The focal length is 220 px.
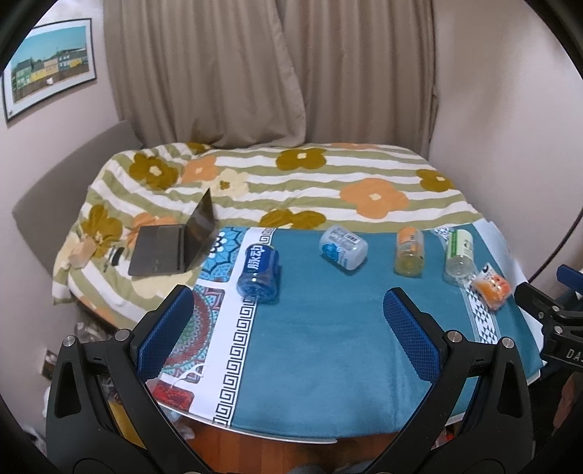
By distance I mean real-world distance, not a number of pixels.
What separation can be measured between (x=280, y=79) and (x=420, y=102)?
3.074 ft

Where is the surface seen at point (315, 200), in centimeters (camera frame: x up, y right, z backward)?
(8.8, 9.8, -88.4)

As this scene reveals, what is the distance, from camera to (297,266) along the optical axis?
419 millimetres

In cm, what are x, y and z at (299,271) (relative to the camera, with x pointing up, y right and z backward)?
(-9.0, 1.7, -41.0)

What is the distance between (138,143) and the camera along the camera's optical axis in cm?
128.7

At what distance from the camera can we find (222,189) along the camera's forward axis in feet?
3.321

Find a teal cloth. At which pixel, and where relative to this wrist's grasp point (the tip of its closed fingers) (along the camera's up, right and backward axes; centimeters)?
[328, 346], offset (-15.0, 5.7, -16.6)

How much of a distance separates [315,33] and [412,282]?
1352mm

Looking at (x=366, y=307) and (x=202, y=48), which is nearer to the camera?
(x=366, y=307)

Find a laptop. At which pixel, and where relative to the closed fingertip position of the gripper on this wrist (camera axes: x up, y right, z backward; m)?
(171, 244), offset (-0.045, -0.443, -0.628)

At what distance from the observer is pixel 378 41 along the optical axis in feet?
3.096

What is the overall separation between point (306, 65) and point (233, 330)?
137.0cm

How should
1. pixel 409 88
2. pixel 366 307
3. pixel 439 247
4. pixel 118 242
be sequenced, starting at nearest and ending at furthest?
pixel 366 307, pixel 439 247, pixel 118 242, pixel 409 88

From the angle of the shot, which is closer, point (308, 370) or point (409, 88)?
point (308, 370)

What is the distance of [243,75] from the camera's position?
1097 millimetres

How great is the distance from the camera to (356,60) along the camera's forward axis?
104.8 cm

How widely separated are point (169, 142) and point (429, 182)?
1.617m

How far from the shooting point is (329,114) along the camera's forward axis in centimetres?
131.1

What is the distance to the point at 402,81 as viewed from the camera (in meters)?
1.111
